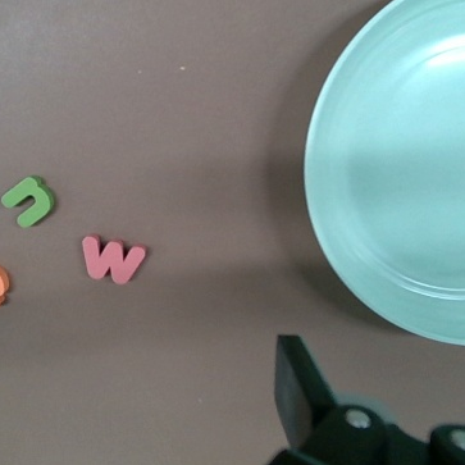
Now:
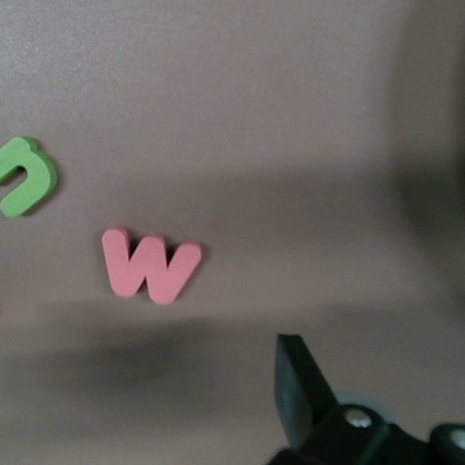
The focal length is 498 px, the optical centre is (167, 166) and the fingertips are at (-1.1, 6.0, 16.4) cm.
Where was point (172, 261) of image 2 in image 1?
[126, 257]
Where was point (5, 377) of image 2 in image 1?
[18, 329]
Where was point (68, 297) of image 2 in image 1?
[60, 279]
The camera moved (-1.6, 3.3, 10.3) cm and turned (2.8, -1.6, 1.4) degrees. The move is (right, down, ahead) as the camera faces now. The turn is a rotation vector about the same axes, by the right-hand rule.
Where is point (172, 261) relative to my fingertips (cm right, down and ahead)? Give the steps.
Same point in image 1: (126, 257)
Lens distortion: small
With the camera's turn undone = (126, 257) rotated by (-2.8, 1.6, -1.4) degrees = (142, 283)
Shift in x = 142 - 172 = -30 px
Pixels from centre = 142 - 167 = -25 px
Depth = (focal length * move right - pixels from centre * move ahead) / shift = (498 * (-1.6) - (-25) * 10.3) / (-30) = (-796.8 - (-257.5)) / (-30) = -539.3 / (-30) = 18.0 cm
Right of the camera = (x - centre x) * depth / focal length = (172 - 167) * 18.0 / 498 = 0.2 cm
Down from the camera = (y - centre y) * depth / focal length = (261 - 166) * 18.0 / 498 = 3.4 cm
Offset = (right, down, depth) - fingertips = (0.2, 3.4, 18.0) - (-1.1, 6.0, 16.4) = (1.3, -2.6, 1.6) cm
Between the fingers? no
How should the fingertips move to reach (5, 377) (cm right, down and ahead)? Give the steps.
Same point in image 1: (18, 329)
Lens distortion: small
With the camera's turn undone = (18, 329) rotated by (-2.8, 1.6, -1.4) degrees = (35, 358)
Shift in x = 35 - 5 = 30 px
Pixels from centre = 35 - 167 = -132 px
Depth = (focal length * move right - pixels from centre * move ahead) / shift = (498 * (-1.6) - (-132) * 10.3) / 30 = (-796.8 - (-1359.6)) / 30 = 562.8 / 30 = 18.8 cm
Right of the camera ≈ -6.2 cm
Down from the camera ≈ 8.1 cm
Offset = (right, down, depth) - fingertips = (-6.2, 8.1, 18.8) - (-1.1, 6.0, 16.4) = (-5.1, 2.1, 2.4) cm
Between the fingers? no
